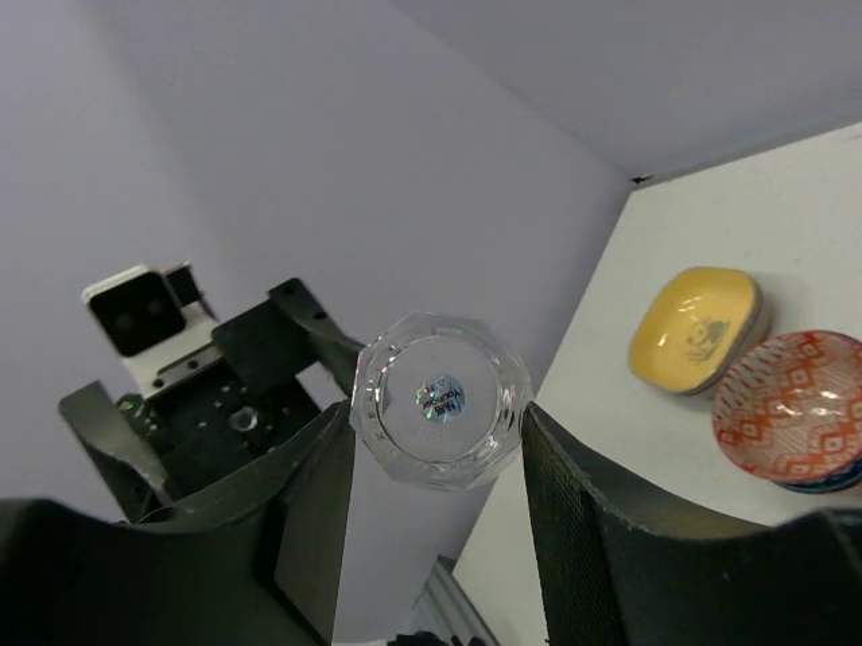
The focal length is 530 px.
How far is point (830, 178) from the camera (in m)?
0.540
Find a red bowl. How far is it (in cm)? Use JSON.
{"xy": [788, 400], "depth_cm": 41.7}
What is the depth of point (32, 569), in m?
0.034
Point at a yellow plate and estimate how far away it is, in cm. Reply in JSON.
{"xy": [695, 319], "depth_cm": 59.2}
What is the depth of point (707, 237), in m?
0.662
